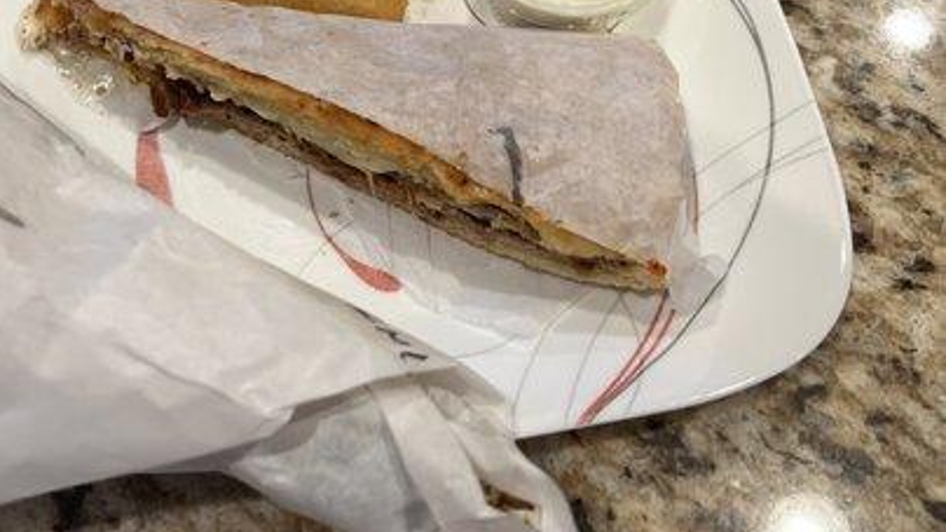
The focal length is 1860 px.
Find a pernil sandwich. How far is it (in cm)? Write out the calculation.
Location: (422, 116)
Edges: (33, 3), (684, 191)
Apparent size = sqrt((684 - 33)**2 + (191 - 3)**2) = 678 px
Actual size ~ 19.6 cm
Depth = focal length * actual size / apparent size = 1860 * 19.6 / 678 = 53.8 cm
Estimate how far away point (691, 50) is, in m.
0.57
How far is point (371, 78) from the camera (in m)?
0.54
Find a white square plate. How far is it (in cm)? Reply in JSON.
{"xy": [343, 235], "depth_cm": 54.8}
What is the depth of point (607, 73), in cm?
53.7
